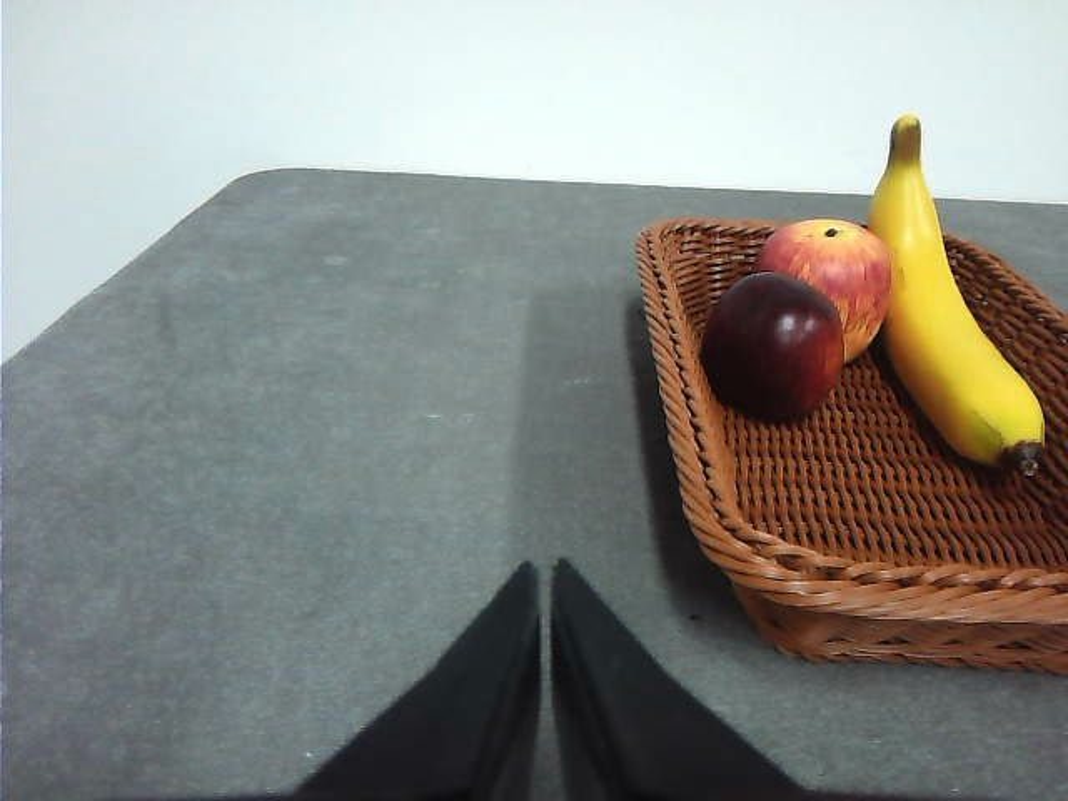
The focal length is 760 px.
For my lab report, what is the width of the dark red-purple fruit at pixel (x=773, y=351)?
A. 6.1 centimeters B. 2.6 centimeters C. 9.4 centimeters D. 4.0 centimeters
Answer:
A
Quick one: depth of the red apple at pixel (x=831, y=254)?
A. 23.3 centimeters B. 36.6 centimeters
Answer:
B
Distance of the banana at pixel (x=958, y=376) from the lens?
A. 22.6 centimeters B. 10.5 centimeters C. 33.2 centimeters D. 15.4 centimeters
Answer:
C
